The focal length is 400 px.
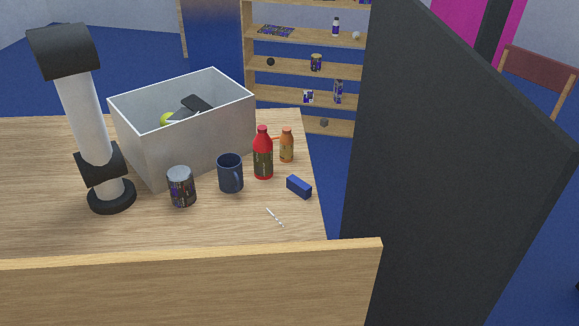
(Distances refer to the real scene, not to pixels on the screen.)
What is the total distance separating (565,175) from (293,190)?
0.772 m

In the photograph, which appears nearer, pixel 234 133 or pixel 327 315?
pixel 327 315

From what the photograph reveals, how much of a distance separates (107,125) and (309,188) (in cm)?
84.6

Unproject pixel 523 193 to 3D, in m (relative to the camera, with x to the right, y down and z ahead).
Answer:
(0.378, 0.050, 0.648)

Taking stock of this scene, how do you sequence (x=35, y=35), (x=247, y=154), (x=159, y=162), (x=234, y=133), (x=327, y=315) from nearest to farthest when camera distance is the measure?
1. (x=327, y=315)
2. (x=35, y=35)
3. (x=159, y=162)
4. (x=234, y=133)
5. (x=247, y=154)

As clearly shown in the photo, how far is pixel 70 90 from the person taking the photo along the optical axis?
2.906ft

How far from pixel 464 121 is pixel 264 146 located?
0.584 metres

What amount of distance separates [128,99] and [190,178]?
371 millimetres

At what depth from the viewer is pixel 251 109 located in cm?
129.9

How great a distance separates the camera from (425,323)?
1.067 metres

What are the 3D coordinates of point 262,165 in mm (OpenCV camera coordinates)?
(-84, 7, 1251)

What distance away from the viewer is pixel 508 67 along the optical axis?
234.3 cm

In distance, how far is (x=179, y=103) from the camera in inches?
55.82

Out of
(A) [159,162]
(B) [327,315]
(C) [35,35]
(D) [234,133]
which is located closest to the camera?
(B) [327,315]

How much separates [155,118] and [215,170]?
288mm

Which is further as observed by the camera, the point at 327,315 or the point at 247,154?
the point at 247,154

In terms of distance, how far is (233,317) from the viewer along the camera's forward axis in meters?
0.722

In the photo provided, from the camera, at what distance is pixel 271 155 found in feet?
4.084

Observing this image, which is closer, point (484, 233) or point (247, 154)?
point (484, 233)

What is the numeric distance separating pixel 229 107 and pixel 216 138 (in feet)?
0.357

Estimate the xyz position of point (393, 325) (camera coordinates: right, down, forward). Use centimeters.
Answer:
(34.6, 53.8, 132.9)

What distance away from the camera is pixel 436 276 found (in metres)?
0.987

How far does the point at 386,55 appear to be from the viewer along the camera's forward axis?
4.208ft
